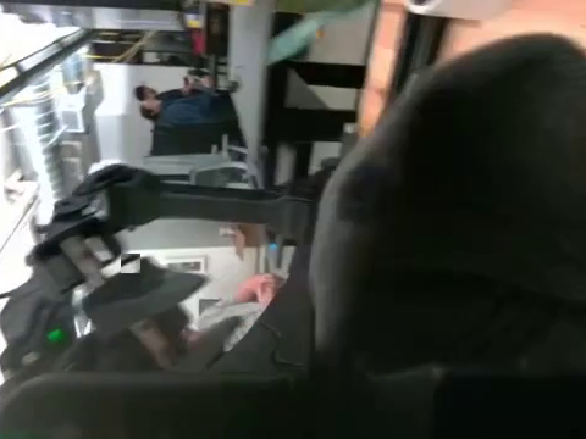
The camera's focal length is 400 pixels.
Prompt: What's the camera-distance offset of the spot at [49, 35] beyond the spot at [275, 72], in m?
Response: 3.03 m

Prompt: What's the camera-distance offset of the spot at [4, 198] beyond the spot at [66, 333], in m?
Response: 3.22 m

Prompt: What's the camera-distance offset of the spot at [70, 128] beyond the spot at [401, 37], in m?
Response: 3.87 m

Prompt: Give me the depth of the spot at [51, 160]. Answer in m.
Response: 4.21 m

